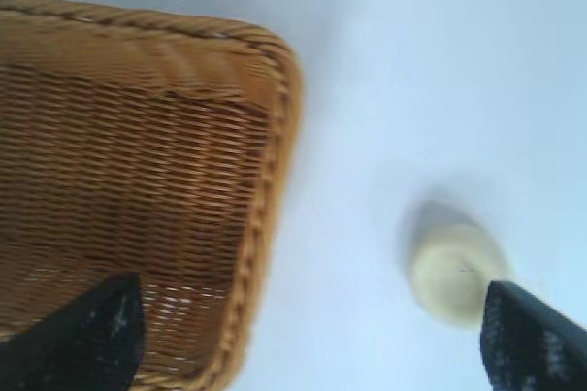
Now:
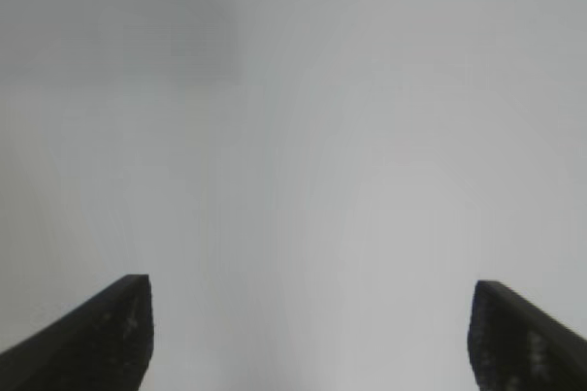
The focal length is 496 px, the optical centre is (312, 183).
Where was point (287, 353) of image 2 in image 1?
out of view
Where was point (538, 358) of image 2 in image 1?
on the gripper
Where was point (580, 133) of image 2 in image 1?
out of view
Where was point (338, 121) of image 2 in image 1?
out of view
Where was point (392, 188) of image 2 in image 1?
out of view
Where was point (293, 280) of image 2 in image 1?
out of view
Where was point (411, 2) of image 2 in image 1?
out of view
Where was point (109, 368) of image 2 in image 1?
on the gripper
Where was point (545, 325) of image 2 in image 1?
on the gripper
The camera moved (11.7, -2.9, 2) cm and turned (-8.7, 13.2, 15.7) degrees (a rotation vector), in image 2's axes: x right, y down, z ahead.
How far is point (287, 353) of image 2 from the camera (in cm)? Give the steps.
In image 1: out of view, so can't triangulate
Depth ≈ 31.7 cm
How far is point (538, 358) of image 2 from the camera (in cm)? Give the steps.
In image 1: it moves with the camera, so can't triangulate
Depth ≈ 9.2 cm
